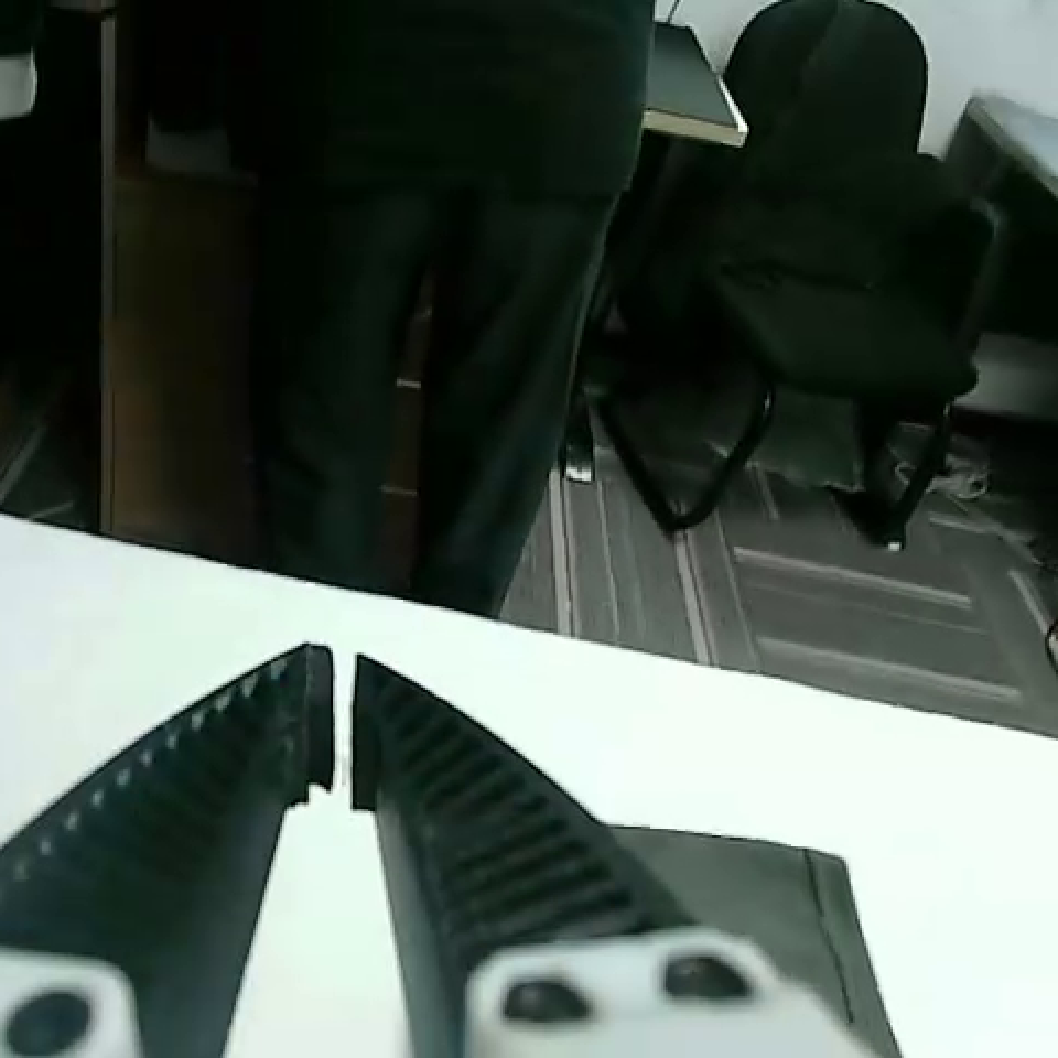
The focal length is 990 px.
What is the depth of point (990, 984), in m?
0.460
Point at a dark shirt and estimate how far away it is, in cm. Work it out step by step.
Location: (452, 93)
Edge pixels: (265, 96), (644, 96)
Size in the image = 644 - 265 = 379 px
Actual size ≈ 34.0 cm
Distance = focal length · actual size / size in the image = 990 · 34.0 / 379 = 88.8 cm
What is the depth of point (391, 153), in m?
0.883
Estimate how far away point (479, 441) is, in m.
1.080
